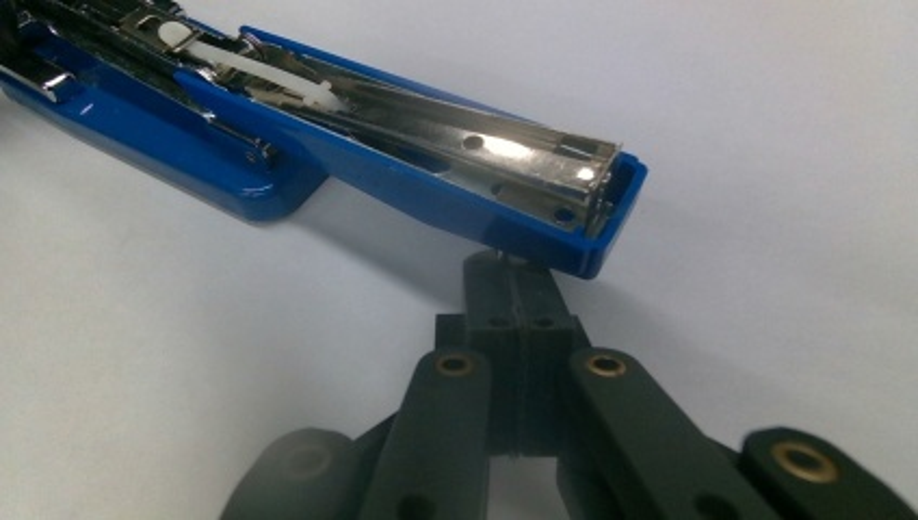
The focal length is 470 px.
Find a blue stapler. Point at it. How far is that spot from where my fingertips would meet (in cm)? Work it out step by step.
Where the fingertips would meet: pixel (495, 295), depth ≈ 11.2 cm
Blue stapler: pixel (243, 113), depth ≈ 11.4 cm
Ahead = object depth - fingertip depth = 11.4 - 11.2 = 0.2 cm
Right of the fingertips ≈ -6.1 cm
Down from the fingertips ≈ -4.4 cm
Total distance = sqrt(ahead^2 + right^2 + down^2) = sqrt(0.2^2 + (-6.1)^2 + (-4.4)^2) = 7.5 cm
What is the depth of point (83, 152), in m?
0.15
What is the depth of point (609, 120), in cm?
14.9
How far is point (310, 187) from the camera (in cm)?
13.4
